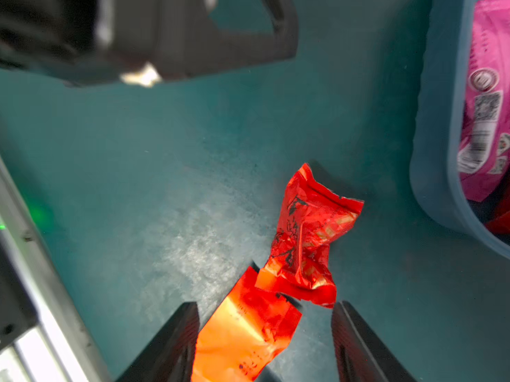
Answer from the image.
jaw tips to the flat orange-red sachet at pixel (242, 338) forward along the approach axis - 4.7 centimetres
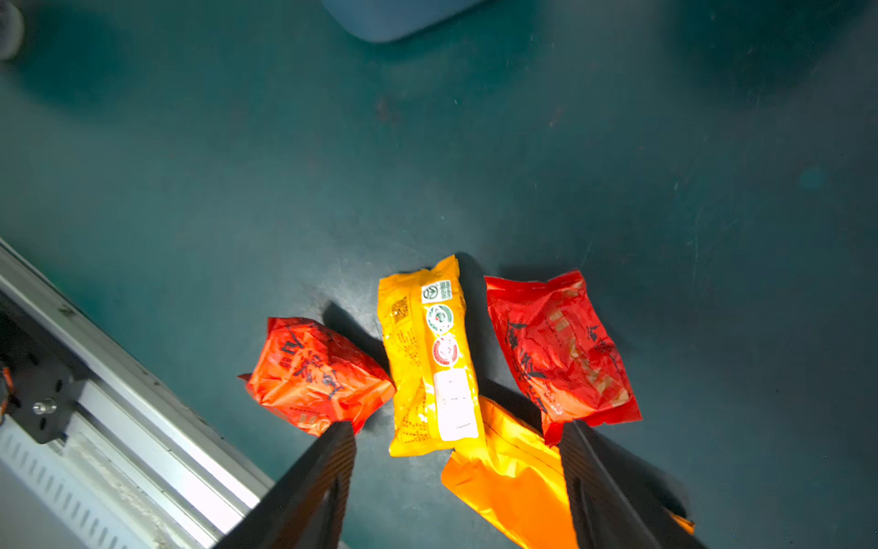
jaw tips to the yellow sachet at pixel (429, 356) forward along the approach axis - 7.3 centimetres
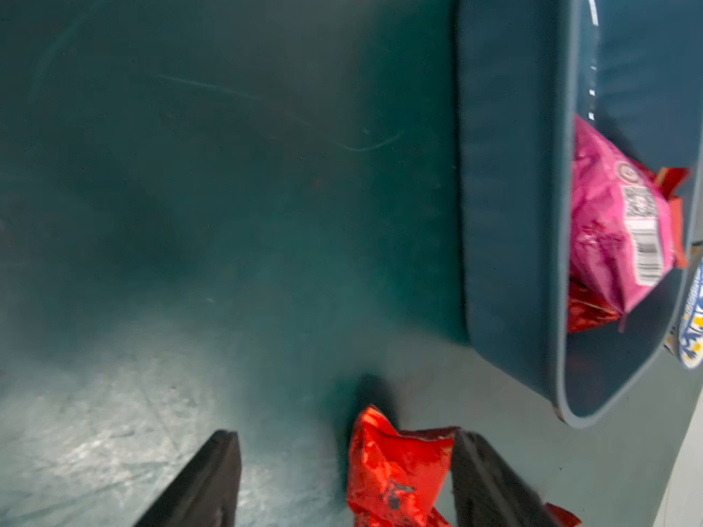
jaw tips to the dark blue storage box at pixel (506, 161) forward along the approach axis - 9.8 centimetres
